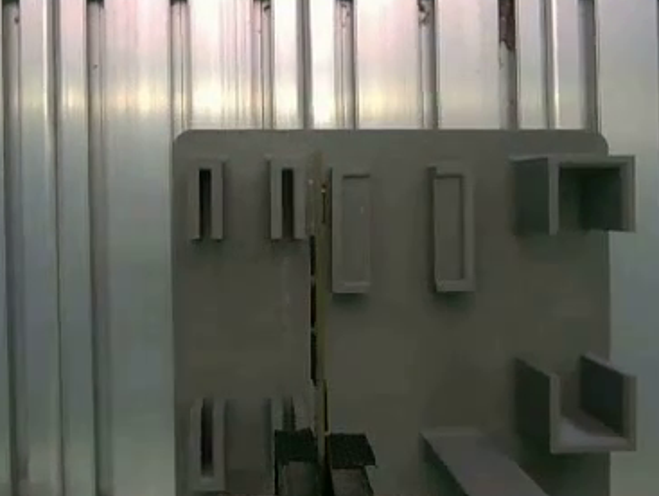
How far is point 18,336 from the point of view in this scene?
33.0 centimetres

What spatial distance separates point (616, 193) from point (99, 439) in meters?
0.259

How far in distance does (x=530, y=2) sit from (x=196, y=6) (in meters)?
0.162

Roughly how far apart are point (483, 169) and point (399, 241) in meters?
0.052

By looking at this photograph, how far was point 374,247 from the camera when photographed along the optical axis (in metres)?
0.336

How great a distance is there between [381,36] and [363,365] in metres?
0.156

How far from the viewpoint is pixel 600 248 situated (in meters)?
0.350

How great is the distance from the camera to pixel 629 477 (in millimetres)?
366

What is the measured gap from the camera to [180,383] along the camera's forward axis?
33.1 cm

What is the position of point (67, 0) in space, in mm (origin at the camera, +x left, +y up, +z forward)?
(124, 117, 319)

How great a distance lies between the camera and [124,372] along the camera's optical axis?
334mm

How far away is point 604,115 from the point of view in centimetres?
35.3

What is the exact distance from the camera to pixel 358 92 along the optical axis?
13.30 inches

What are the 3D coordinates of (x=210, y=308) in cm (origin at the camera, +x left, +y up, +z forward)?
(5.5, -2.8, 33.0)

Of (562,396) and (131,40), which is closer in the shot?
(131,40)

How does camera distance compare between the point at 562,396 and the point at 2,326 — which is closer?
the point at 2,326

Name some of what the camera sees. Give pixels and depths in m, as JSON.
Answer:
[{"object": "grey plate", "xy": [392, 360], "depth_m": 0.341}]
